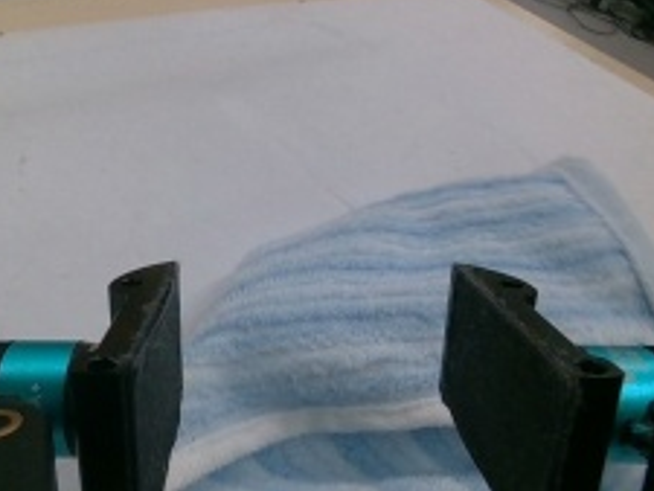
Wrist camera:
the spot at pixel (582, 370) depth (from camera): 7.4 centimetres
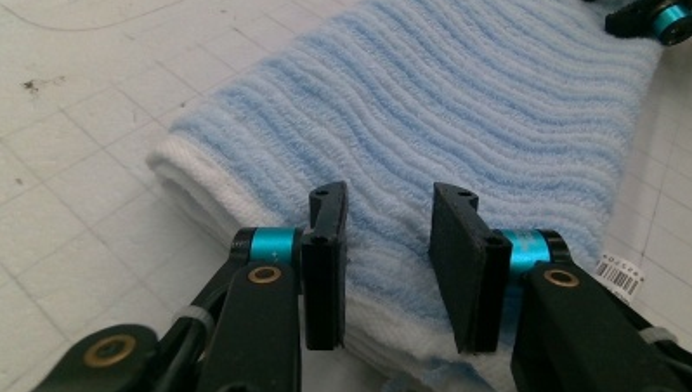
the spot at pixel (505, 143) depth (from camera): 13.0 centimetres
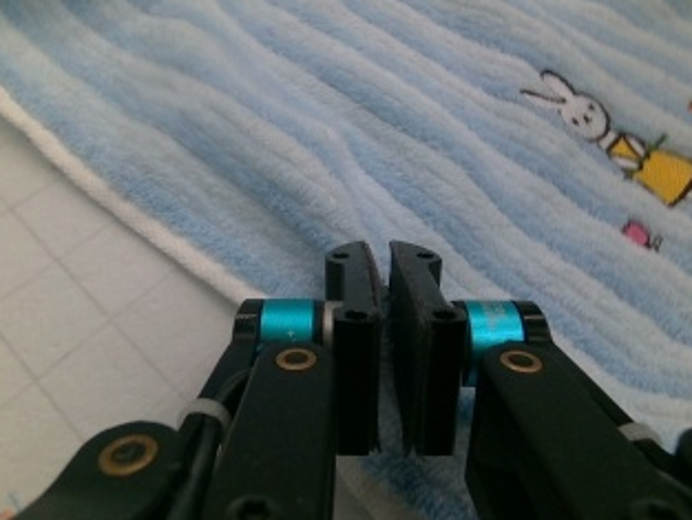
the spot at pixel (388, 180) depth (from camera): 14.0 centimetres
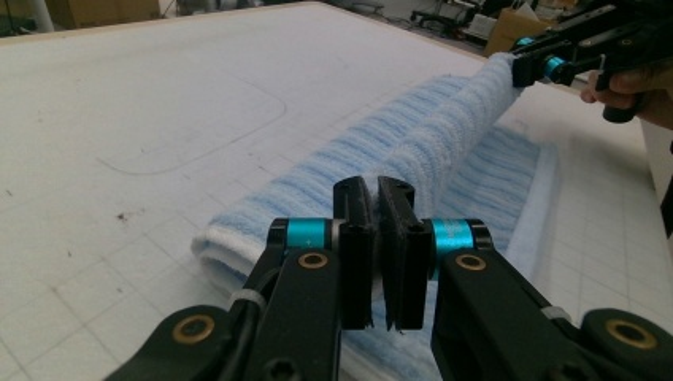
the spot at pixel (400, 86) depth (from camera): 36.7 centimetres
